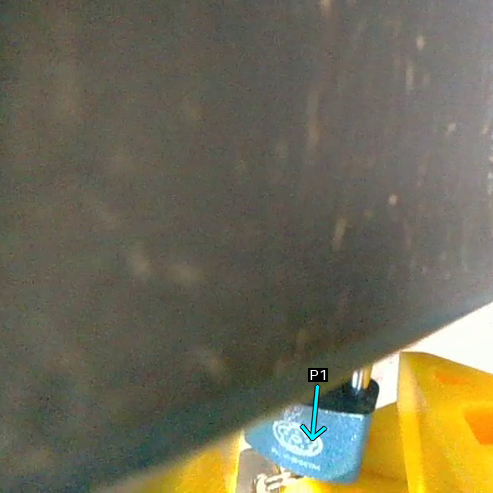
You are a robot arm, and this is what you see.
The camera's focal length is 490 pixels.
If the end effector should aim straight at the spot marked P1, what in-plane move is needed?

0.2 cm to the left and 0.7 cm down

